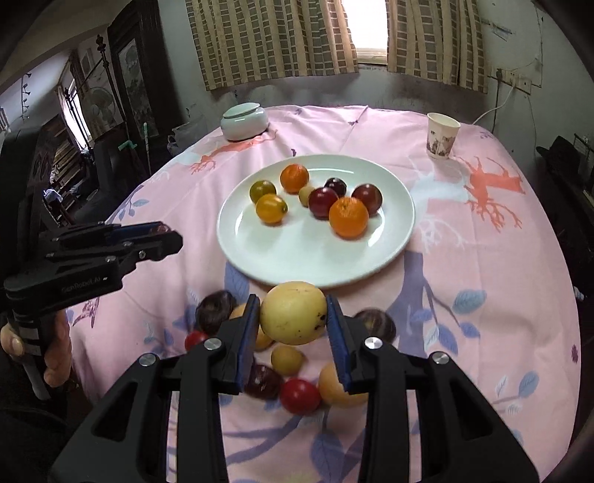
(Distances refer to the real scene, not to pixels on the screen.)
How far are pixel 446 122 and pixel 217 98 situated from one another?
142.1cm

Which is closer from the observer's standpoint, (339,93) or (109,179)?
(339,93)

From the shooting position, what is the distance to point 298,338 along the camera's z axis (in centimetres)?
10.9

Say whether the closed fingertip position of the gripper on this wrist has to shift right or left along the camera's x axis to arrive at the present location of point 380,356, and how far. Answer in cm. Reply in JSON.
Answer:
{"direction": "right", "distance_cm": 2.8}

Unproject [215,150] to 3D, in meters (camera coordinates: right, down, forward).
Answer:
(-0.217, -0.254, 0.566)

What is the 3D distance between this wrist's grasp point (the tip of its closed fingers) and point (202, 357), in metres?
0.072

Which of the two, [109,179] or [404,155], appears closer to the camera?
[404,155]

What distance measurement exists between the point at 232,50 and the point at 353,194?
4.116ft

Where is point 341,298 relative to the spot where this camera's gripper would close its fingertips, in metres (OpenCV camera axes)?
(0.047, 0.020, 0.096)

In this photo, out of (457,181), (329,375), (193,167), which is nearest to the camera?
(329,375)

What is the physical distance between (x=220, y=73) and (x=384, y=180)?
1.339 meters

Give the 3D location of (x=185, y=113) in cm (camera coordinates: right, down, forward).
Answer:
(-84.7, -100.3, 142.7)

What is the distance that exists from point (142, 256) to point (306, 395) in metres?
0.158

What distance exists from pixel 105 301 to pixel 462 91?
1.418 meters

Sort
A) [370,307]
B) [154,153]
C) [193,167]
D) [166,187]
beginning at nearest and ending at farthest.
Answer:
[370,307] → [166,187] → [193,167] → [154,153]

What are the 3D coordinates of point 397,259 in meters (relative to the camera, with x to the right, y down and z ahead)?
(0.117, 0.019, 0.241)

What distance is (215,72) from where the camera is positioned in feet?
3.456

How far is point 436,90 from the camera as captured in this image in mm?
747

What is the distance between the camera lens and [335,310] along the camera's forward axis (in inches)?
3.93

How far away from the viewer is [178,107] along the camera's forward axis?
1.363m

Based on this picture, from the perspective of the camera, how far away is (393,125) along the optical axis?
19.58 inches

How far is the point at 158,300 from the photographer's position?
25.6 cm

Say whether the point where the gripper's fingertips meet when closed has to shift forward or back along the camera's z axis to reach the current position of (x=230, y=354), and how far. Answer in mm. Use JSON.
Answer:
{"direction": "back", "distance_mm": 58}

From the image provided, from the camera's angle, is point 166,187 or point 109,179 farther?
point 109,179

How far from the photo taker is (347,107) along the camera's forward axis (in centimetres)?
62.0

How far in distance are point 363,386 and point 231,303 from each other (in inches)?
7.14

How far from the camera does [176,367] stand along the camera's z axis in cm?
6.3
